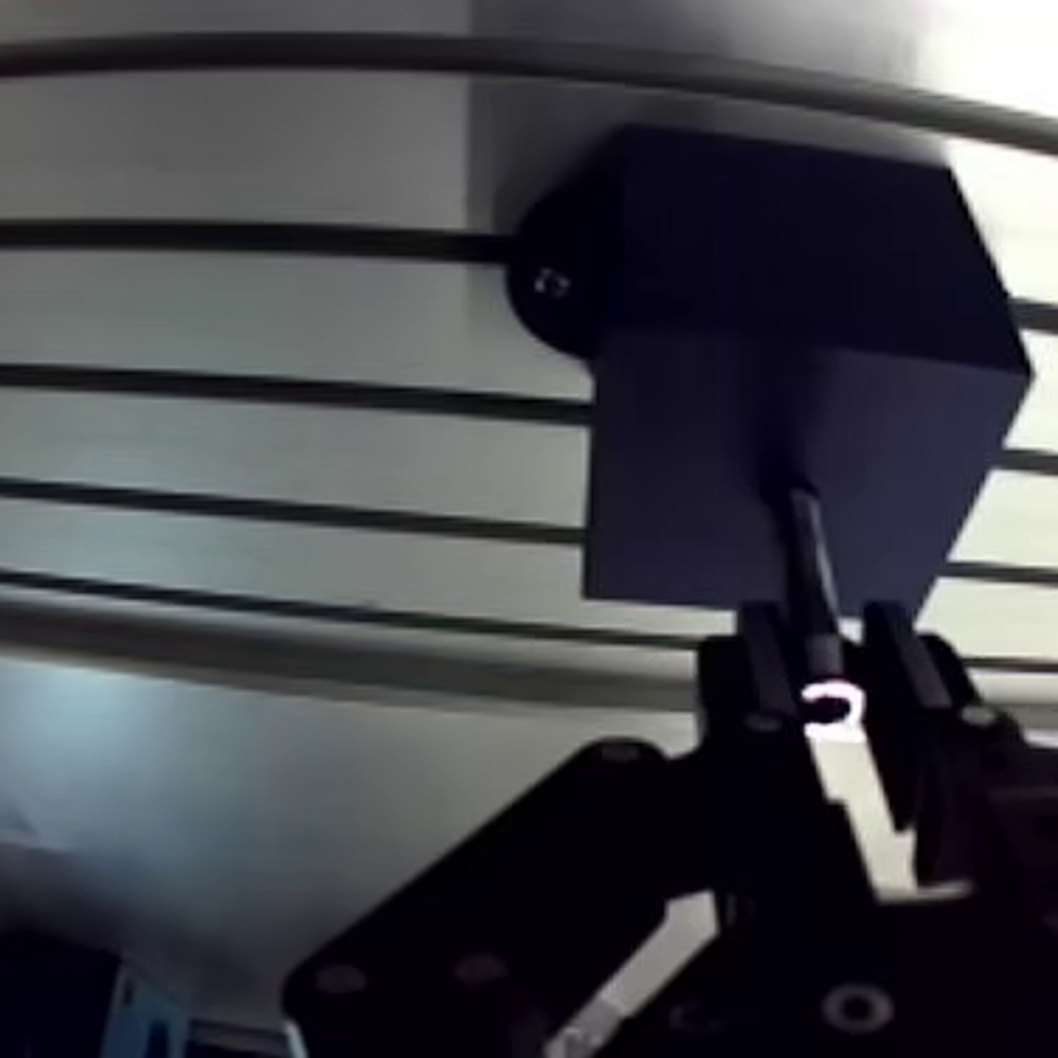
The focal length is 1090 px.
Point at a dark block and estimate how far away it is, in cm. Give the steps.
Location: (803, 353)
Edges: (591, 364), (1027, 382)
Size in the image = sqrt((1027 - 591)**2 + (382 - 364)**2) = 436 px
Physical size ~ 7.6 cm
Distance = focal length * physical size / size in the image = 1090 * 7.6 / 436 = 19.0 cm
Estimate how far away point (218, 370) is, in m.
0.27
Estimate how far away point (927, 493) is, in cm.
19.6
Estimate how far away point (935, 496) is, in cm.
19.7
